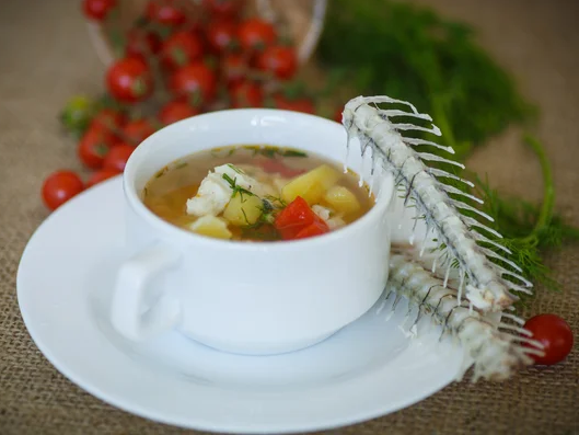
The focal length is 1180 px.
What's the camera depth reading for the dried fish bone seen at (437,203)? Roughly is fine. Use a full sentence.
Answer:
The z-distance from the camera to the dried fish bone seen at (437,203) is 485 millimetres.
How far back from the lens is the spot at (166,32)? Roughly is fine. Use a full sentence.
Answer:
The distance between the lens and the spot at (166,32) is 785 millimetres.
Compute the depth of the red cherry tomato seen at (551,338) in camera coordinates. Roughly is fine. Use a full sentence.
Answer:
The red cherry tomato seen at (551,338) lies at roughly 504 millimetres from the camera.
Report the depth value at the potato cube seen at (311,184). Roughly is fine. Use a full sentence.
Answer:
The potato cube seen at (311,184) is at a depth of 523 millimetres.
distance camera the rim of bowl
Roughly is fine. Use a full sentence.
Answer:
From where the picture was taken, the rim of bowl is about 454 millimetres away.
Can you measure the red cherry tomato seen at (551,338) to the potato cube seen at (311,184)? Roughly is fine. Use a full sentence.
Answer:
The estimated distance from the potato cube seen at (311,184) to the red cherry tomato seen at (551,338) is 123 millimetres.
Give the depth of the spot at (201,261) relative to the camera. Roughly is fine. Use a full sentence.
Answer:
The distance from the camera to the spot at (201,261) is 460 millimetres.
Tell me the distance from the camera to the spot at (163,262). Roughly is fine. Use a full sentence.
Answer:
Along the camera's viewing axis, the spot at (163,262) is 458 millimetres out.
